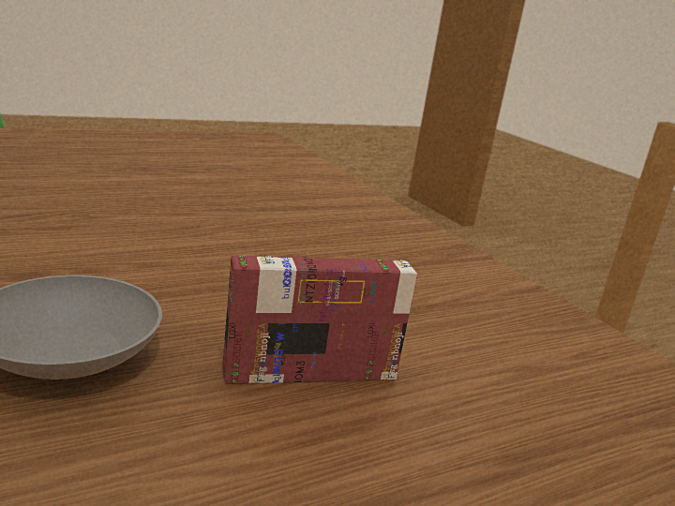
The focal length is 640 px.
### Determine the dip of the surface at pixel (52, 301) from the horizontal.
44 degrees

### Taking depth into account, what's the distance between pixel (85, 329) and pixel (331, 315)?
12.8cm

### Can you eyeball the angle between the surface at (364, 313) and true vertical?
0 degrees

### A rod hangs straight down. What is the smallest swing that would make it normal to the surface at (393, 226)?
0 degrees

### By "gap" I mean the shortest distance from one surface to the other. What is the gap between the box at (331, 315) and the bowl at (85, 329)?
3.1cm

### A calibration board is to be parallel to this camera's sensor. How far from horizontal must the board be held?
68 degrees

